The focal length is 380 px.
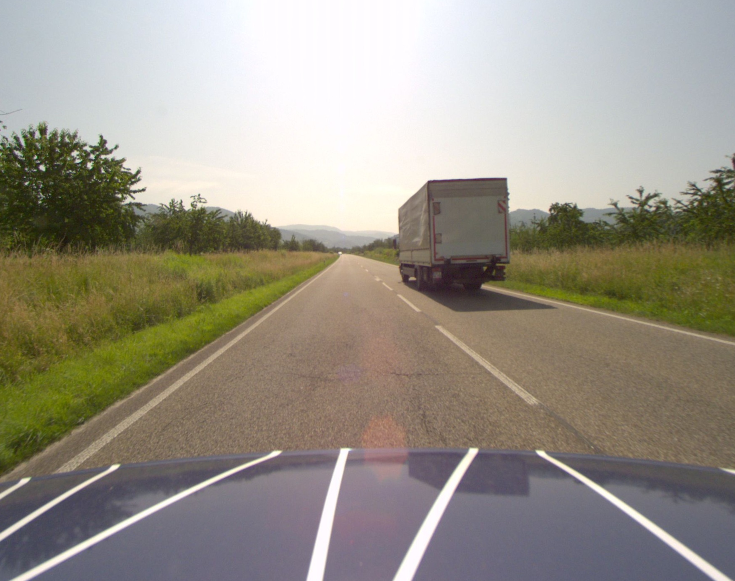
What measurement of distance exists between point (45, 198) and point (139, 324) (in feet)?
54.0

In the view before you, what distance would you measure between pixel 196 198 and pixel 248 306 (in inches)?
1156

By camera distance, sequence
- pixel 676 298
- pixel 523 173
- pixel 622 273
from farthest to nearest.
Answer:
pixel 622 273 → pixel 523 173 → pixel 676 298

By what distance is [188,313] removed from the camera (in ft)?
35.2

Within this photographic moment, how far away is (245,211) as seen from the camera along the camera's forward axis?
166ft

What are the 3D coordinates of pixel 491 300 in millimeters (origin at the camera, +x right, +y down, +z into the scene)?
(3976, 271, 12692)

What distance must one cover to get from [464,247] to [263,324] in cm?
576

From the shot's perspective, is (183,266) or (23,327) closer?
(23,327)

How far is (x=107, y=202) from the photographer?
19.2 metres

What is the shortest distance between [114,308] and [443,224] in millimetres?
8269

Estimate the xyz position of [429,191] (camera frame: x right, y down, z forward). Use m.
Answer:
(1.93, -3.16, 12.05)

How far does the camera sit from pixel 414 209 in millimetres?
14735

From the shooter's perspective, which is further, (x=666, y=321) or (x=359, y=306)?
(x=359, y=306)

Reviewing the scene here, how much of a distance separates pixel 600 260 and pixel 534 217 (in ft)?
18.5

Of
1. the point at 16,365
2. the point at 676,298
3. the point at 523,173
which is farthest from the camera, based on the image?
the point at 523,173

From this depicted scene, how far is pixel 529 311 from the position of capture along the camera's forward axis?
10.4 meters

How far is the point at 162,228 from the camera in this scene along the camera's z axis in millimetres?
41190

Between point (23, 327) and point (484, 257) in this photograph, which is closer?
point (23, 327)

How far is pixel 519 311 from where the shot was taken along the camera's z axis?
410 inches

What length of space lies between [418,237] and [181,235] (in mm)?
29599

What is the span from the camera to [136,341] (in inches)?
312

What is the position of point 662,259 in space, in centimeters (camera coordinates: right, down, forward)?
(995, -112, 1352)

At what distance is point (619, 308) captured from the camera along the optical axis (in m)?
10.3
